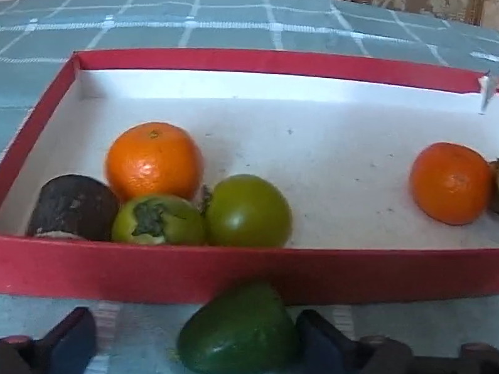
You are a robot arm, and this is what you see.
Question: Would you be wrong to say the red box at 33,267 is in neither the centre nor the left of the picture?
Answer: Yes

Question: Suppose the image is mirrored top-to-bottom; is the dark green fruit at 242,332 then positioned higher in it than the green tomato at 152,218?
Answer: Yes

Question: If the photo were cut vertically halfway between the green tomato at 152,218 and the dark green fruit at 242,332, would the dark green fruit at 242,332 be on the right or left piece?
Answer: Right

